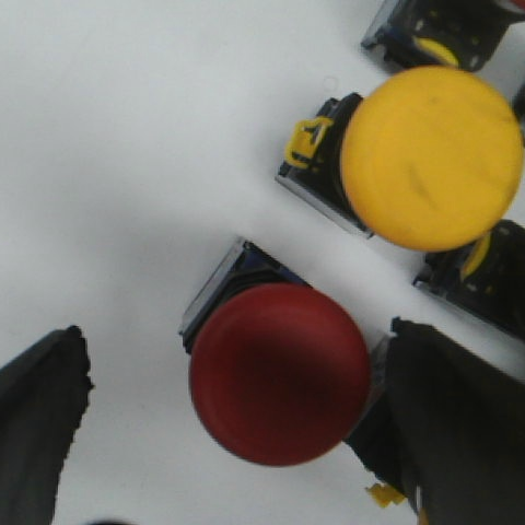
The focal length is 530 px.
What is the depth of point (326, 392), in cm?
11.1
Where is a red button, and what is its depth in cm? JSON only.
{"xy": [281, 363], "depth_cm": 11.0}
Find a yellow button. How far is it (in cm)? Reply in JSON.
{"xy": [431, 152], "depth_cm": 11.0}
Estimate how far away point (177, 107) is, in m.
0.18
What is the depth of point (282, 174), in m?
0.17
